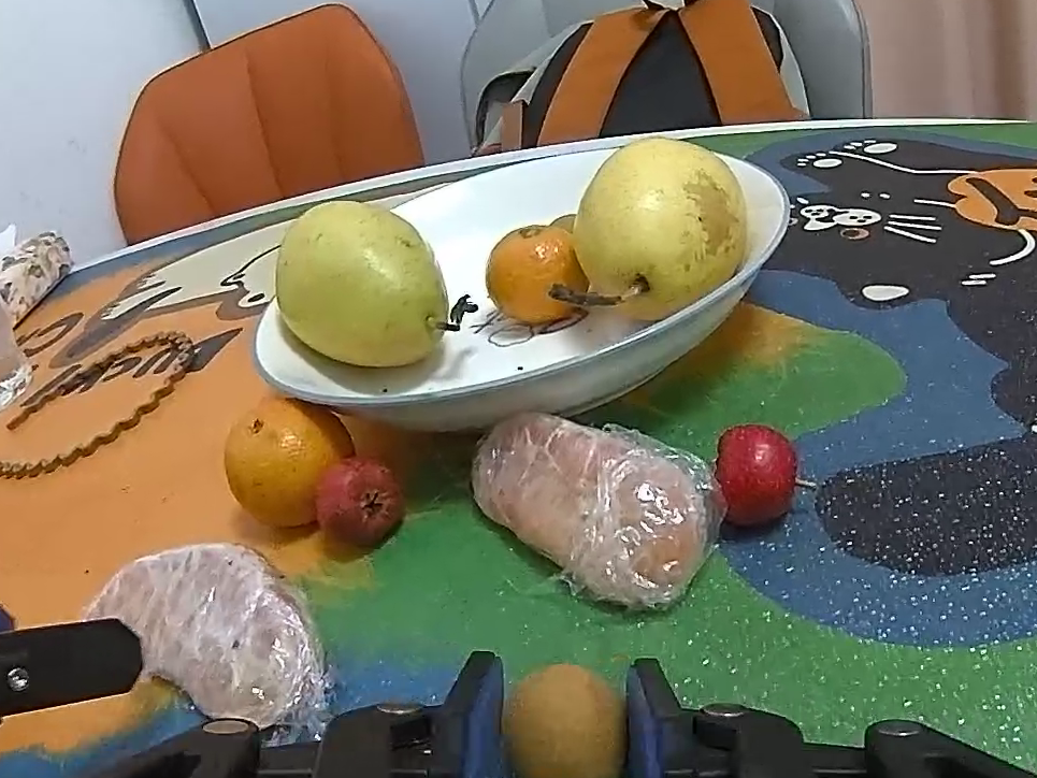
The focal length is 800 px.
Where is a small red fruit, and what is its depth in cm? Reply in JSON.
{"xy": [359, 500], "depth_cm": 22.8}
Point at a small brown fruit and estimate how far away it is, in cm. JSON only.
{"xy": [563, 748], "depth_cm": 13.1}
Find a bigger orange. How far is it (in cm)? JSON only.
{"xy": [283, 458], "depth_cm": 23.5}
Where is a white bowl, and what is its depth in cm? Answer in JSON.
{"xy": [679, 341], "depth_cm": 22.9}
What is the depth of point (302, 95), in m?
1.049
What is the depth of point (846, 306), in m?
0.280
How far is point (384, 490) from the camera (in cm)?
23.2
